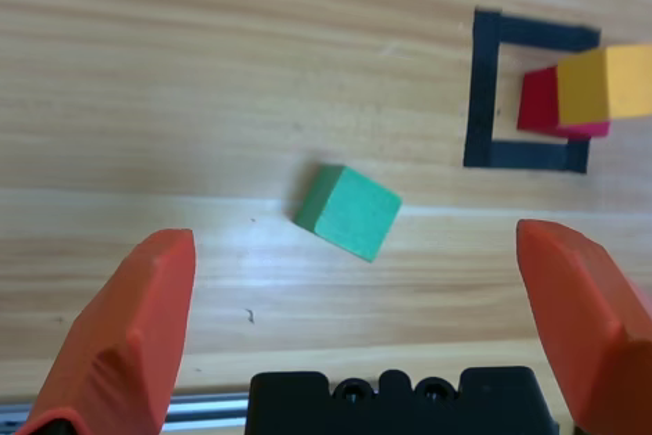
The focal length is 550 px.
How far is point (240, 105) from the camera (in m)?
0.312
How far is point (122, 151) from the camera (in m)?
0.295
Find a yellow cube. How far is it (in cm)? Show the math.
Pixel: (609, 82)
Edges: (607, 48), (615, 118)
Size in pixels = sqrt((615 - 607)^2 + (118 - 48)^2) = 70 px
Physical size: about 3.8 cm
Depth = focal length * physical size / size in pixels = 550 * 3.8 / 70 = 29.9 cm
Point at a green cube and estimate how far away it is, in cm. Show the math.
Pixel: (348, 209)
Edges: (310, 190), (388, 229)
Size in pixels = sqrt((388 - 310)^2 + (229 - 190)^2) = 87 px
Physical size: about 5.1 cm
Depth = focal length * physical size / size in pixels = 550 * 5.1 / 87 = 32.2 cm
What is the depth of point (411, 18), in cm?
33.8
